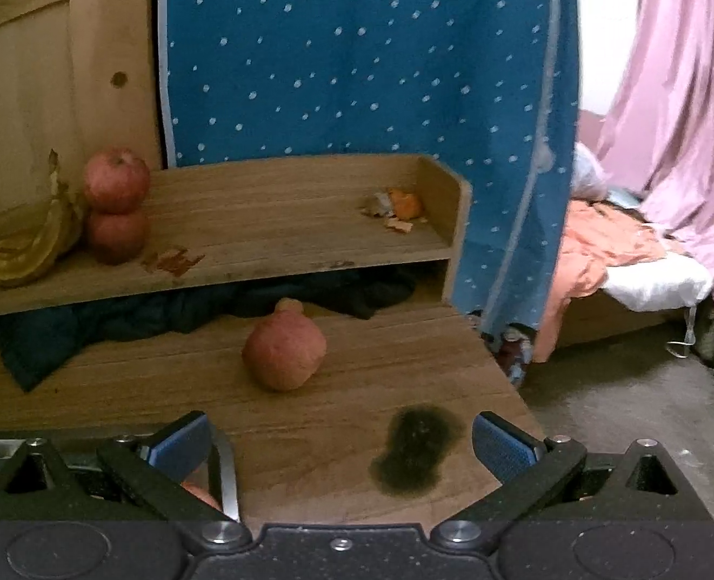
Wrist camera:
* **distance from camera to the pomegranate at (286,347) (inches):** 11.7
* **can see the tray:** Yes
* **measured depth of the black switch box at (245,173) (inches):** Black switch box not visible
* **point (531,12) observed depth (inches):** 13.5
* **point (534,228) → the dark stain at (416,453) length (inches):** 13.5
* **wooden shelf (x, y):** (282,227)
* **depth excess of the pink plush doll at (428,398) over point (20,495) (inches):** No pink plush doll in this image
